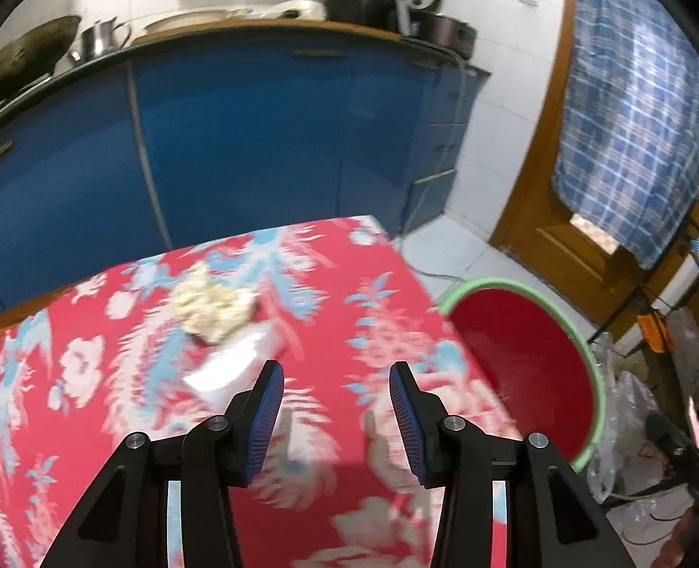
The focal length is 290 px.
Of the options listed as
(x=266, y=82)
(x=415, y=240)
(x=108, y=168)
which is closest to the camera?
(x=108, y=168)

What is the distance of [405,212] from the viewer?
112.3 centimetres

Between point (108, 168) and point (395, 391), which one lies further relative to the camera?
point (108, 168)

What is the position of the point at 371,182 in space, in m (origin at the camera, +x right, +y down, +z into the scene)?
(0.070, -0.312, 0.851)

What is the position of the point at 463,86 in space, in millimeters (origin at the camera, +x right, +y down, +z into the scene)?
(441, -760, 853)

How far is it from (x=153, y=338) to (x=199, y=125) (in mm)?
383

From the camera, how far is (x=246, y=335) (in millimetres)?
179

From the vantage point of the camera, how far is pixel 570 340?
0.291 metres

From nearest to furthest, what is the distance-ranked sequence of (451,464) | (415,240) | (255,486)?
(451,464)
(255,486)
(415,240)

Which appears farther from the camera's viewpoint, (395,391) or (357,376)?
(357,376)

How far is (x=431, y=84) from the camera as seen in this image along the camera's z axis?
73.4 centimetres

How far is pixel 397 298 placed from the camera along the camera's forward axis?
0.259m

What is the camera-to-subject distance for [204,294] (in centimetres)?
18.4

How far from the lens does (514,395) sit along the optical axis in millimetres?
394

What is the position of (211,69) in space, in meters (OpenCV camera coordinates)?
(-0.221, -0.355, 0.335)

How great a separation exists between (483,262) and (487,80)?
0.832 metres

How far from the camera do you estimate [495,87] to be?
894 mm

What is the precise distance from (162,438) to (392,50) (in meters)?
0.846

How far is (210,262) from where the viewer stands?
26.5cm

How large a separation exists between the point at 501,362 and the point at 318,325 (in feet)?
1.086

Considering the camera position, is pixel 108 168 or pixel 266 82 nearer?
pixel 108 168

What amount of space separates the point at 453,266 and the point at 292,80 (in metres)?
0.948

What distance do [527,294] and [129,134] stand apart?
24.35 inches
